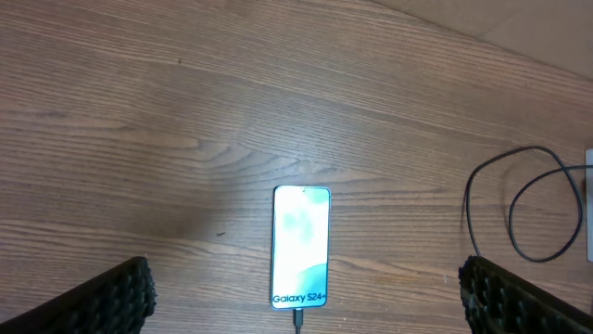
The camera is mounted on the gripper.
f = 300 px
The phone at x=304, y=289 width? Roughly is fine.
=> It measures about 7 cm.
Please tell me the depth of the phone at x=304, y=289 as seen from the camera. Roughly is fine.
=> The camera is 39 cm from the phone at x=304, y=289.
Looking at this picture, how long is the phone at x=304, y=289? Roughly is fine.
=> 16 cm, roughly.
